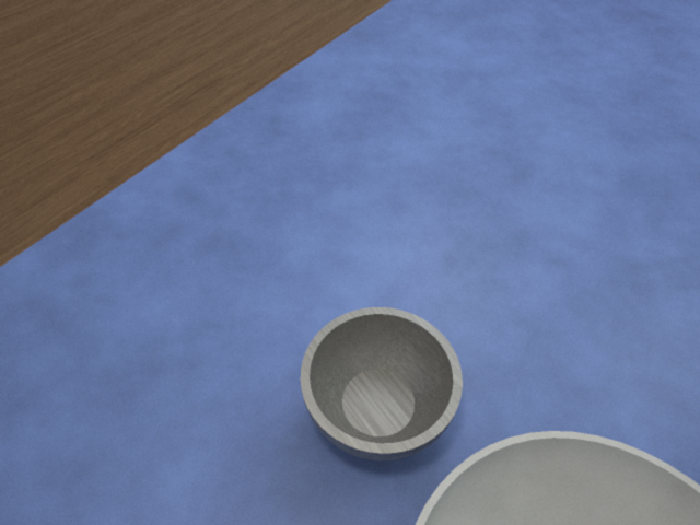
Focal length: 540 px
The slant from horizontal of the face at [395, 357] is 46 deg.
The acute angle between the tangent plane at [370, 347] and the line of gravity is 38 deg.
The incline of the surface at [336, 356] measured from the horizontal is 60 deg.
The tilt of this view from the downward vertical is 40 deg.
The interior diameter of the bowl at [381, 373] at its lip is 76 millimetres.
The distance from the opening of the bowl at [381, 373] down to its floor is 34 millimetres.
